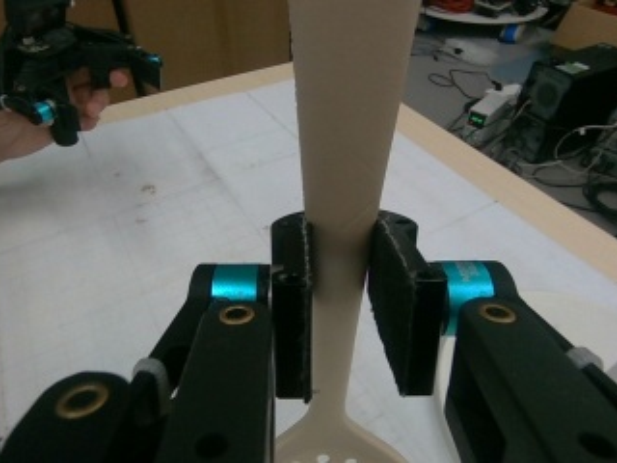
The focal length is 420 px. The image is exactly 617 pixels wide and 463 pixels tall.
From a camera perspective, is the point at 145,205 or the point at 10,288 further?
the point at 145,205

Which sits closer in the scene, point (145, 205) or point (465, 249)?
point (465, 249)

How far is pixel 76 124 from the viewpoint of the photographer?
34.5cm

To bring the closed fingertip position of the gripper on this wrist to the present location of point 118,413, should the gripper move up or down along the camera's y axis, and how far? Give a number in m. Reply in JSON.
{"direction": "down", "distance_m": 0.016}

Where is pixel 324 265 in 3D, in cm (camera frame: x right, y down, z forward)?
(0.4, 0.9, 10.6)

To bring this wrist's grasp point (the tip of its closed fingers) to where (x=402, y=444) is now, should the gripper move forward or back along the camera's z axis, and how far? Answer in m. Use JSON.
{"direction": "forward", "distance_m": 0.177}

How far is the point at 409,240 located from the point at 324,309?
1.74 inches

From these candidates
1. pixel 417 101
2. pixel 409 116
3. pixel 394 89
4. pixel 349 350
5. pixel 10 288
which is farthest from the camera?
pixel 417 101

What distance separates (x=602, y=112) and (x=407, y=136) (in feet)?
4.819

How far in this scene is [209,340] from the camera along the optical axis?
62 millimetres

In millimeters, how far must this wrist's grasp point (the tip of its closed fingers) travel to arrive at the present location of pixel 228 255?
313

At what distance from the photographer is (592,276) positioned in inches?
15.82

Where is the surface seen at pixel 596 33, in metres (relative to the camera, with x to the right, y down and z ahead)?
(1.513, -1.039, 2.227)

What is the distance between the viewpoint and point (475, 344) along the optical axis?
0.065 metres

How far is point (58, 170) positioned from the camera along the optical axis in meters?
0.509

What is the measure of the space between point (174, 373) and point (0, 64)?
15.99 inches

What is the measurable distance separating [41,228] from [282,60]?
1.898 metres

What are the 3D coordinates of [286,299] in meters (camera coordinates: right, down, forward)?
(-0.004, 0.012, 0.076)

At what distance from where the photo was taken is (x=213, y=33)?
1.850 m

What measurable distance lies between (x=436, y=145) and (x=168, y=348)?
22.10 inches

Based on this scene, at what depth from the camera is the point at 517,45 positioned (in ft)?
8.631

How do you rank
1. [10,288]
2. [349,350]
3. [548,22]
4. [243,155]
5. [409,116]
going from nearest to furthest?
[349,350]
[10,288]
[243,155]
[409,116]
[548,22]

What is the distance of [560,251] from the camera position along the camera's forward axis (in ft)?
1.400

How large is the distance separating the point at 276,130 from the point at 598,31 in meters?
2.436

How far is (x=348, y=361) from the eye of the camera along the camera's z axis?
0.155 m

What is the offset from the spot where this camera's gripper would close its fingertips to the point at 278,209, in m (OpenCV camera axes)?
(-0.039, -0.031, 0.351)

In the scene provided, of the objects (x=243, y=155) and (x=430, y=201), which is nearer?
(x=430, y=201)
